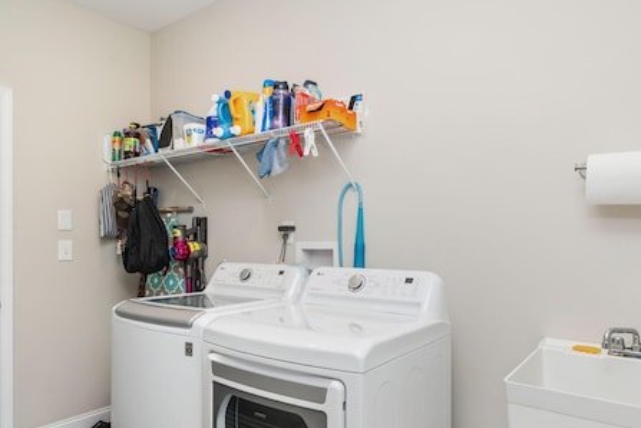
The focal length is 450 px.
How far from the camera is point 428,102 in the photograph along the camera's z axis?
194 cm

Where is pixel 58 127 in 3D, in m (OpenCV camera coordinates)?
(-1.59, -0.52, 2.86)

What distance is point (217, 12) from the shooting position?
292 centimetres

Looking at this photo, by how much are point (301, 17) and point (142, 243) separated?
1.58 m

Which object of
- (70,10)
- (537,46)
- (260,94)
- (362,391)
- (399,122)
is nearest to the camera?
(362,391)

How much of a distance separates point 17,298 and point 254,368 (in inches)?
76.8

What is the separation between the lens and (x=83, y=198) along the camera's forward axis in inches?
116

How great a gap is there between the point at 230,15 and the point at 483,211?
1994 mm

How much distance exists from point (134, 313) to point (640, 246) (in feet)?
6.23

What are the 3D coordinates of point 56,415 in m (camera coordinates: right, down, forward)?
(-1.59, 1.22, 2.75)

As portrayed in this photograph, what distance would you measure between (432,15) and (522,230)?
99 cm

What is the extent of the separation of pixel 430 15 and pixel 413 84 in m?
0.29

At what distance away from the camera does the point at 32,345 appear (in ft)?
8.81

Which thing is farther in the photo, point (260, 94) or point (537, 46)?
point (260, 94)

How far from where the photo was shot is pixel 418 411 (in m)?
1.44

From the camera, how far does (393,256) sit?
6.61 ft

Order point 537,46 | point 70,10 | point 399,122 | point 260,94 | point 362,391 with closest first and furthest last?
point 362,391
point 537,46
point 399,122
point 260,94
point 70,10

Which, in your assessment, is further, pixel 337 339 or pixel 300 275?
pixel 300 275

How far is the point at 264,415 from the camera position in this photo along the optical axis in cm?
143

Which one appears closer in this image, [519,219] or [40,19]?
[519,219]

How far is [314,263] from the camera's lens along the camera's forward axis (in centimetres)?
233

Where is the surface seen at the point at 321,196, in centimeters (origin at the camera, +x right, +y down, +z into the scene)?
(1, -9, 230)

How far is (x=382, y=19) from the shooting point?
2101 mm
